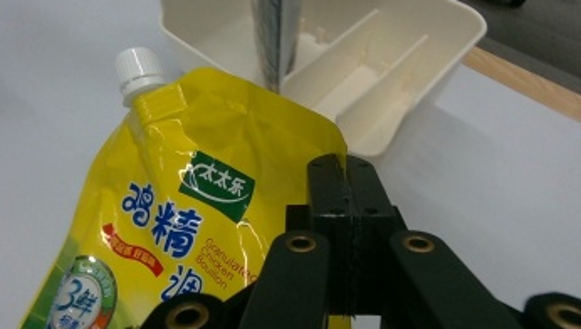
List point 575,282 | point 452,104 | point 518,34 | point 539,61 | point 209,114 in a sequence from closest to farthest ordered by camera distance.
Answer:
point 209,114, point 575,282, point 452,104, point 539,61, point 518,34

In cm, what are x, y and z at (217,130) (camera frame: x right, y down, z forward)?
(-3.2, -1.5, 16.2)

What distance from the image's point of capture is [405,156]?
0.967ft

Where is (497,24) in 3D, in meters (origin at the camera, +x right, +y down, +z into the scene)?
(0.873, -0.591, 1.486)

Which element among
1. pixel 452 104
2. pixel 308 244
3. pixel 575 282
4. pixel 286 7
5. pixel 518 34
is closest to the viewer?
pixel 308 244

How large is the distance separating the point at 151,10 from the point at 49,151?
0.20m

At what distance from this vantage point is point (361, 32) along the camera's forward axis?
30.6 centimetres

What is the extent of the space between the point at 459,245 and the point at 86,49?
37.3 cm

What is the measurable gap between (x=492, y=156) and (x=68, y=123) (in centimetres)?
35.2

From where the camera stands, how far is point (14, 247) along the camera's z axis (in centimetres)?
24.2

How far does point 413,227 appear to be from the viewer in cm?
25.9

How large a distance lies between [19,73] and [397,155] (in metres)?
0.34

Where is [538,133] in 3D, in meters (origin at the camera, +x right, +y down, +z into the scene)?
(0.221, -0.028, 0.315)

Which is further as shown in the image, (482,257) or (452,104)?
(452,104)

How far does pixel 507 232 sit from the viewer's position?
25.9 cm

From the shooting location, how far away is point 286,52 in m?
0.24

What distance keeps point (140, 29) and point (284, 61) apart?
0.705 feet

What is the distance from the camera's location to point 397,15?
300 mm

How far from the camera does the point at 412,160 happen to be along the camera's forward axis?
11.55 inches

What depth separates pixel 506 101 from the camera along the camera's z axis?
33.7 centimetres

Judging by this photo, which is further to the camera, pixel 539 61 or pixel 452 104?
pixel 539 61

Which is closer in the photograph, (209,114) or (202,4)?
(209,114)
